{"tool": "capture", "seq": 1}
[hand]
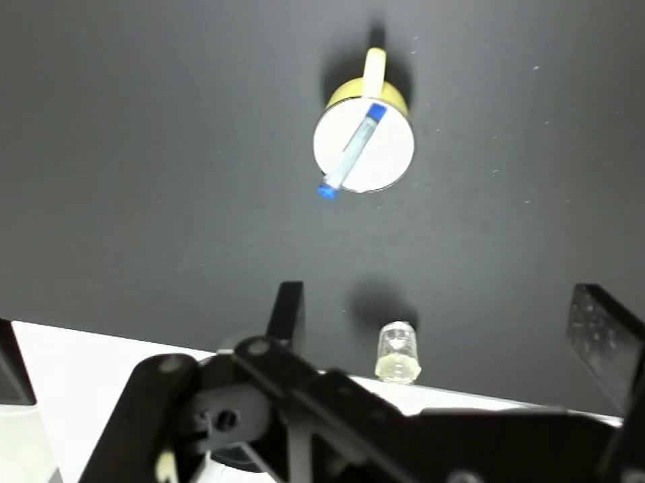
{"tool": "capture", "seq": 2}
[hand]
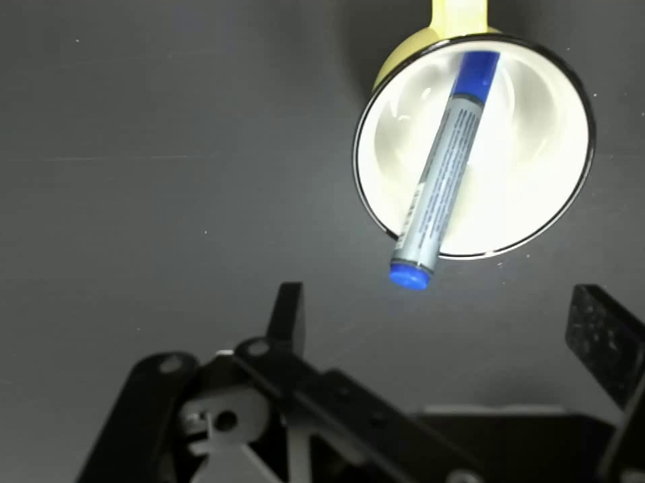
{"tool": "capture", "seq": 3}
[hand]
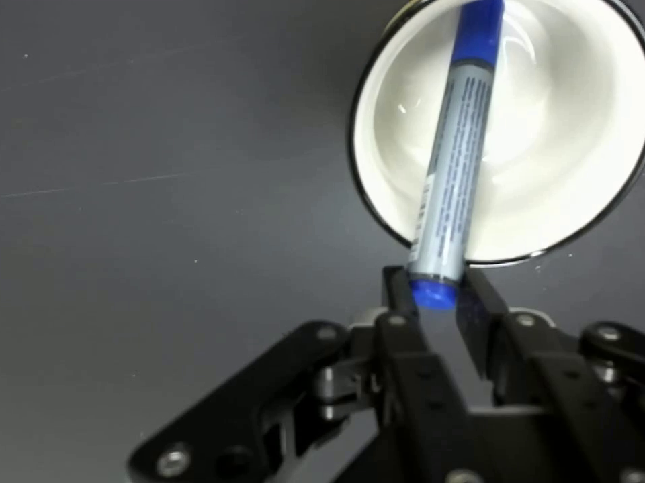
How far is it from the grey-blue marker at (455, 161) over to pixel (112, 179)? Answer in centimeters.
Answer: Roughly 19.3 centimetres in a straight line.
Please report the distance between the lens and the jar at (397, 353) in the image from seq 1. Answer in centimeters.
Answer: Approximately 63.0 centimetres.
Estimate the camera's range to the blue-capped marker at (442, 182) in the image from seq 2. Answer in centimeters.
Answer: Roughly 19.7 centimetres.
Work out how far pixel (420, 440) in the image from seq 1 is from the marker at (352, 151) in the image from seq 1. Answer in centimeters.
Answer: Approximately 39.1 centimetres.
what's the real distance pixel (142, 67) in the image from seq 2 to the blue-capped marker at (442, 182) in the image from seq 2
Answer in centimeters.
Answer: My estimate is 18.7 centimetres.
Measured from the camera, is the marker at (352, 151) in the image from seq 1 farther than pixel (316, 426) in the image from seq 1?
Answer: Yes.
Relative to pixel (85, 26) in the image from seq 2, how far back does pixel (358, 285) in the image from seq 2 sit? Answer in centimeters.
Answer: Depth difference is 6.8 centimetres.
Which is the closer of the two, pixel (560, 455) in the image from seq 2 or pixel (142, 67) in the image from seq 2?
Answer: Pixel (560, 455) in the image from seq 2 is in front.
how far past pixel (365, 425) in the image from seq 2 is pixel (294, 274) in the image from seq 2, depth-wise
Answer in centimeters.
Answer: The gap is 26.2 centimetres.
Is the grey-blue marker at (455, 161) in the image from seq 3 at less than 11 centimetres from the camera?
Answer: No.
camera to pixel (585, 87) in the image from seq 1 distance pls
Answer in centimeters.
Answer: Pixel (585, 87) in the image from seq 1 sits about 48.2 centimetres away.
